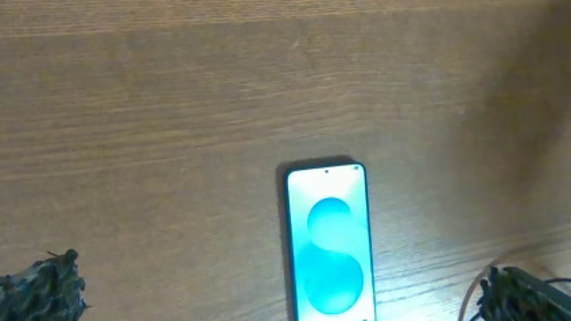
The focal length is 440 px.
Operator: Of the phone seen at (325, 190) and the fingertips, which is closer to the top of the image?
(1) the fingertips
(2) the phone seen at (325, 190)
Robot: (2) the phone seen at (325, 190)
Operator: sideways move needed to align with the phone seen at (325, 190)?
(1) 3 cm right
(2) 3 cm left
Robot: (1) 3 cm right
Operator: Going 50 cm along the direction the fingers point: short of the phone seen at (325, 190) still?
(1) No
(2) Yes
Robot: (1) No
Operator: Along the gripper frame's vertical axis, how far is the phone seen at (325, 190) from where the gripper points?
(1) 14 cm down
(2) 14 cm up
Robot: (1) 14 cm down
